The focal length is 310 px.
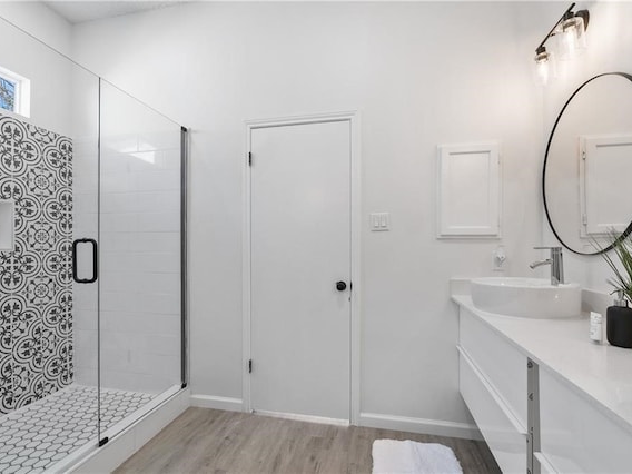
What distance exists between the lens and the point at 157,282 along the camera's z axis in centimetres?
220

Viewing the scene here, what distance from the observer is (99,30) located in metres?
2.45

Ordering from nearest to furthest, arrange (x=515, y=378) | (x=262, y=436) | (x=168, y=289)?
(x=515, y=378) → (x=262, y=436) → (x=168, y=289)

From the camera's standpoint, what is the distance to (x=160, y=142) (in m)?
2.21

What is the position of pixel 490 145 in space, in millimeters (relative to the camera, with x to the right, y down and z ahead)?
(1033, -547, 1909)

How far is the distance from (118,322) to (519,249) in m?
2.60

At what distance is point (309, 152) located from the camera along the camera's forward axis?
2072mm

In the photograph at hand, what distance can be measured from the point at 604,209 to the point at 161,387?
2676mm

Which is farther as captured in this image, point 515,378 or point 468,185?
point 468,185

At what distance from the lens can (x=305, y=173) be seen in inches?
81.9

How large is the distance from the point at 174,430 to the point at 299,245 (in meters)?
1.41

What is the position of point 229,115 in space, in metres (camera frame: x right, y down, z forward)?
(-0.62, -0.87, 2.21)

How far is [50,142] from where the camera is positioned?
2.08 m

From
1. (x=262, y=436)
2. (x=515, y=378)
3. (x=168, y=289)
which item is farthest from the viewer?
(x=168, y=289)

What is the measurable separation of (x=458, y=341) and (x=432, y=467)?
689mm

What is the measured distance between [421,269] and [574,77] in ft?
4.08

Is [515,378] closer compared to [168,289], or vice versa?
[515,378]

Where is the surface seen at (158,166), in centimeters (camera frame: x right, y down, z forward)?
(-113, -51, 221)

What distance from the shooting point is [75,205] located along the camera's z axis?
6.65 feet

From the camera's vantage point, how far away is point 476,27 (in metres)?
1.95

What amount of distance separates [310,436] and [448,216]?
5.13 ft

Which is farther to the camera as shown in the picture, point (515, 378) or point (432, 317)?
point (432, 317)

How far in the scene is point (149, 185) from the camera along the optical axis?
2.19 meters
